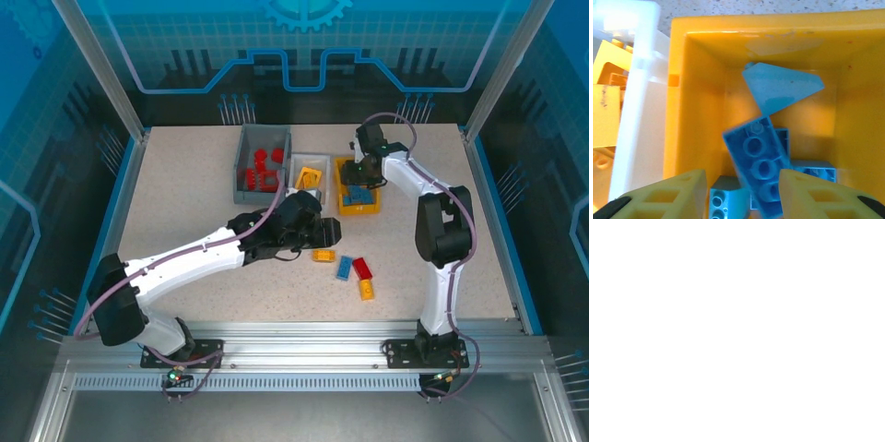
Q: Determine the left-right offset of the motion-blurred blue brick at (759, 169) from the fingertips. Measure in cm.
A: 1.3 cm right
Q: Checking: how far is the motion-blurred blue brick at (759, 169) from my camera right now, in cm?
A: 13.1 cm
Q: To reach the yellow-orange bin at (698, 82), how far do I go left or right, up or down, forward or back, in cm?
A: 2.7 cm left / 3.9 cm up / 4.1 cm forward
Q: How far past the fingertips, in the pointing direction, is the white bin at (643, 105), in cm?
A: 2.7 cm
